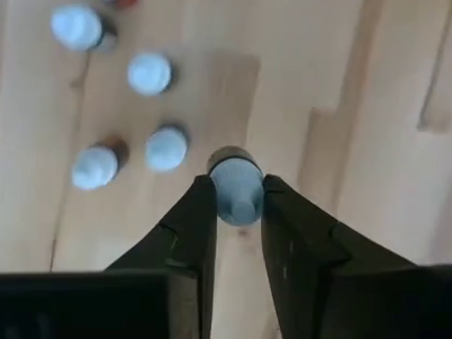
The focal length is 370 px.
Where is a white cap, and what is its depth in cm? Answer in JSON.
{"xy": [237, 172], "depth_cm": 10.5}
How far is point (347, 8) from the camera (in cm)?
18.3
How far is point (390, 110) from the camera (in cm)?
19.0
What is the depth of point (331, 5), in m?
0.182
